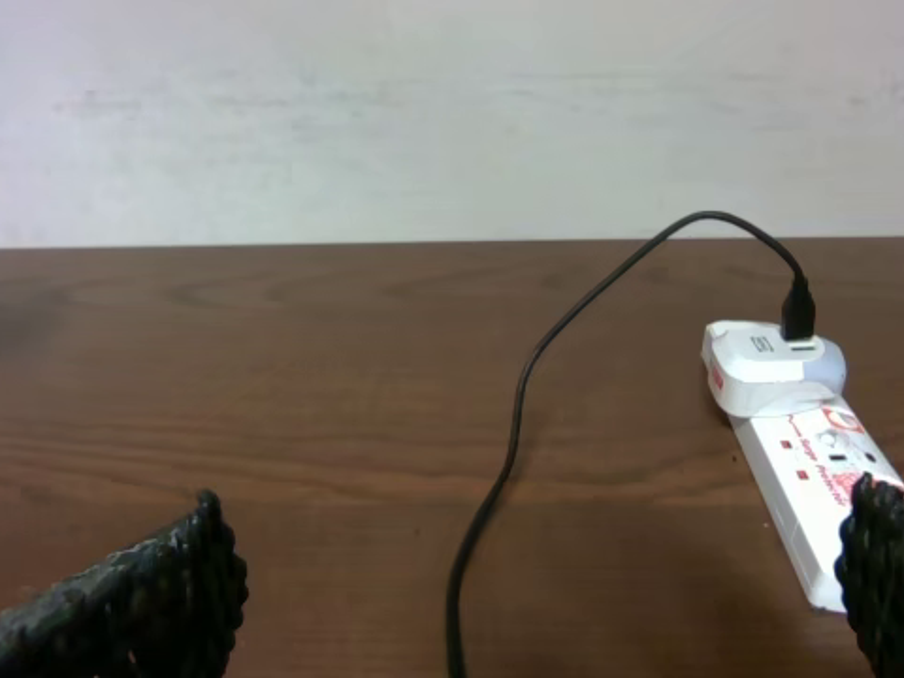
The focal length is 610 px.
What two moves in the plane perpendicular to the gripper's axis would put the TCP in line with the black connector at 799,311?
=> right 147 mm / down 55 mm
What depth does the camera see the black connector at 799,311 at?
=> 333 mm
